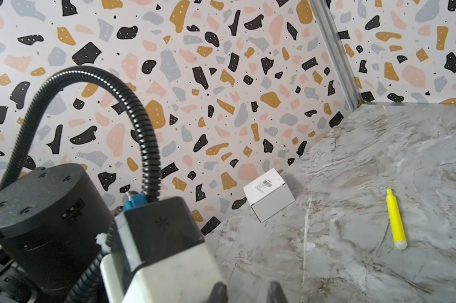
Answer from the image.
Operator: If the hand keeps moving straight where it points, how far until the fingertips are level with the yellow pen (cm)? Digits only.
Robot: 22.5
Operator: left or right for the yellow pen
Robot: right
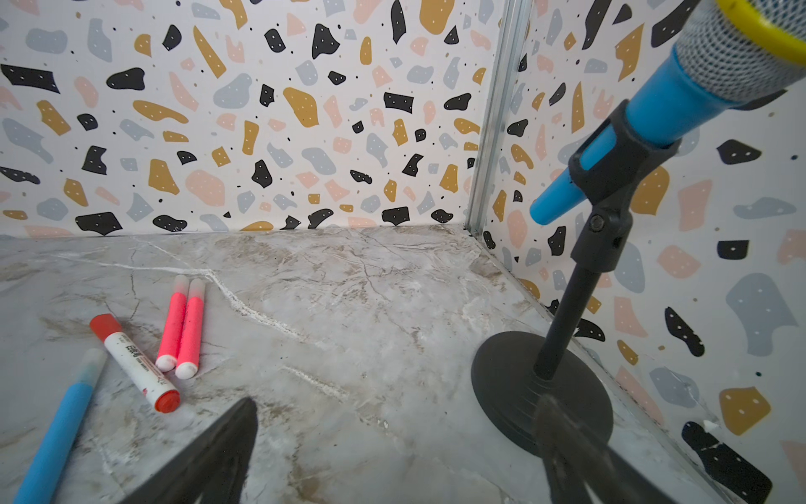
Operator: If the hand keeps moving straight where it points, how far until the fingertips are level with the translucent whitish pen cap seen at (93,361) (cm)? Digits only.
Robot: 11.0
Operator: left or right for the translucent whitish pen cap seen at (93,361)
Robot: left
